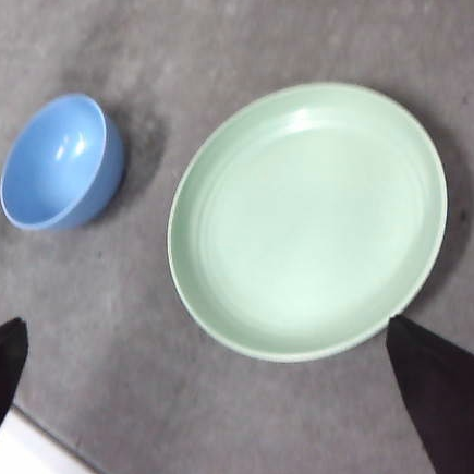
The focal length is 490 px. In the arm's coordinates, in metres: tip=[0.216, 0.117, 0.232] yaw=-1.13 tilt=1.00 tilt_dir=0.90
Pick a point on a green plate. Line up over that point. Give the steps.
Green plate: at (311, 204)
Where the gripper would land: (417, 411)
Offset right in the image ≈ -0.043 m
Offset up in the image ≈ 0.140 m
Image right, in the arm's axes = (cos(yaw), sin(yaw)) = (cos(-1.13), sin(-1.13)) = (0.427, -0.904)
Image up, in the arm's axes = (-sin(yaw), cos(yaw)) = (0.904, 0.427)
Move = offset right × image right + offset up × image up = -0.043 × (0.427, -0.904) + 0.140 × (0.904, 0.427) = (0.108, 0.099) m
Goal = tip + move = (0.216, 0.117) + (0.108, 0.099) = (0.324, 0.216) m
Distance to move = √(0.108² + 0.099²) = 0.147 m
Lined up to begin with (within 0.02 m)? 0.147 ≥ 0.02, so no
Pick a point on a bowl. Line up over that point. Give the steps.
Bowl: at (63, 166)
Where the gripper would land: (417, 411)
Offset right in the image ≈ -0.298 m
Offset up in the image ≈ 0.250 m
Image right, in the arm's axes = (cos(yaw), sin(yaw)) = (cos(-1.13), sin(-1.13)) = (0.427, -0.904)
Image up, in the arm's axes = (-sin(yaw), cos(yaw)) = (0.904, 0.427)
Move = offset right × image right + offset up × image up = -0.298 × (0.427, -0.904) + 0.250 × (0.904, 0.427) = (0.099, 0.376) m
Goal = tip + move = (0.216, 0.117) + (0.099, 0.376) = (0.315, 0.493) m
Distance to move = √(0.099² + 0.376²) = 0.389 m
Lined up to begin with (within 0.02 m)? 0.389 ≥ 0.02, so no
